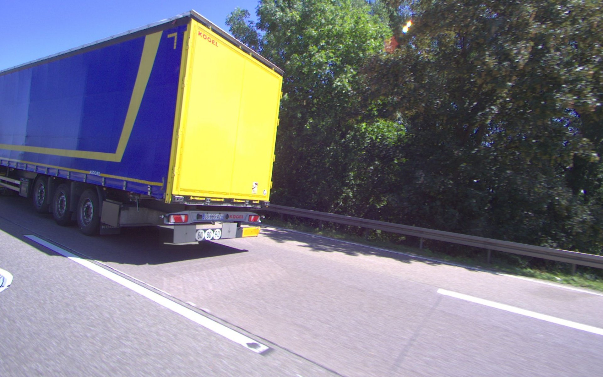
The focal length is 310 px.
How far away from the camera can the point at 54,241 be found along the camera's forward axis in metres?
5.82

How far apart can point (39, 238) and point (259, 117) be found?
478cm

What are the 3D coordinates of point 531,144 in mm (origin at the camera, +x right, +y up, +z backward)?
(7080, 1549, -9589)

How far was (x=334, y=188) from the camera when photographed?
13483mm

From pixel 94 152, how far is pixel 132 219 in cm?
199

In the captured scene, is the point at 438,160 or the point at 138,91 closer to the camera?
the point at 138,91

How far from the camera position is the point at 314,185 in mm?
14430

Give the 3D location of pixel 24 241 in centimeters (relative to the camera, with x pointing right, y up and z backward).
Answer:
(-497, -77, -554)

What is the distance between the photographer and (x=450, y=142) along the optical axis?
10.3 metres

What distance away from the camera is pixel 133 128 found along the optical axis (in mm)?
5747

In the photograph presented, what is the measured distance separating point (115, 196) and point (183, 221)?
137cm

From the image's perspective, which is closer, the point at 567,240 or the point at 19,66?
the point at 19,66

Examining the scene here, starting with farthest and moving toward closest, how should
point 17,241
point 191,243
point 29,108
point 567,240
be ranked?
point 567,240 → point 29,108 → point 191,243 → point 17,241

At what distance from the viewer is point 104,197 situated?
6569 mm

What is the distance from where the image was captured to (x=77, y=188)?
23.9 feet

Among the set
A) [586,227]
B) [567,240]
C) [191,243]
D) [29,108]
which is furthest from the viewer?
[586,227]

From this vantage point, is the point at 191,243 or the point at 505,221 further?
the point at 505,221

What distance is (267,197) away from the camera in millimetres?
5602

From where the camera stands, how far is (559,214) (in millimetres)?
10988

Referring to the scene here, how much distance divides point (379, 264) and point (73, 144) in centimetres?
755

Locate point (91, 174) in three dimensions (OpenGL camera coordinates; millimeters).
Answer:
(-4394, 440, -6440)

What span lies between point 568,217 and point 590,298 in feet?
19.4

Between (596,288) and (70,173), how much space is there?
42.3ft
